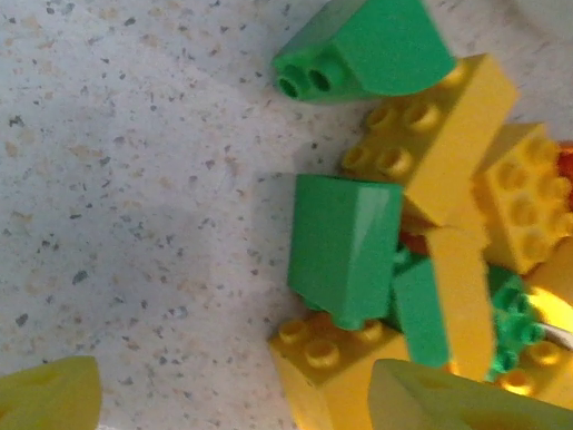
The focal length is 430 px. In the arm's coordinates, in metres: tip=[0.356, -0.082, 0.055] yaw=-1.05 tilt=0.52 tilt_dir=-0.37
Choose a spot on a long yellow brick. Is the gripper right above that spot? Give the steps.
Long yellow brick: at (434, 133)
Going straight down, the gripper lands at: (175, 312)
Error right in the picture: about 0.067 m
Error up in the picture: about 0.054 m
Picture right, in the arm's axes = (cos(yaw), sin(yaw)) = (cos(-1.05), sin(-1.05)) = (0.498, -0.867)
Picture up, in the arm's axes = (-sin(yaw), cos(yaw)) = (0.867, 0.498)
Move = error right * picture right + error up * picture up = 0.067 * (0.498, -0.867) + 0.054 * (0.867, 0.498) = (0.080, -0.031) m
New position = tip + move = (0.356, -0.082) + (0.080, -0.031) = (0.436, -0.113) m
Distance to move = sqrt(0.080^2 + (-0.031)^2) = 0.086 m
Lined up (within 0.02 m)? 0.086 >= 0.02, so no
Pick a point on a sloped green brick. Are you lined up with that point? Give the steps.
Sloped green brick: at (367, 49)
Going straight down, the gripper lands at: (175, 312)
Error right in the picture: about 0.040 m
Error up in the picture: about 0.074 m
Picture right, in the arm's axes = (cos(yaw), sin(yaw)) = (cos(-1.05), sin(-1.05)) = (0.498, -0.867)
Picture up, in the arm's axes = (-sin(yaw), cos(yaw)) = (0.867, 0.498)
Move = error right * picture right + error up * picture up = 0.040 * (0.498, -0.867) + 0.074 * (0.867, 0.498) = (0.084, 0.002) m
New position = tip + move = (0.356, -0.082) + (0.084, 0.002) = (0.440, -0.080) m
Distance to move = sqrt(0.084^2 + 0.002^2) = 0.084 m
Lined up (within 0.02 m)? 0.084 >= 0.02, so no
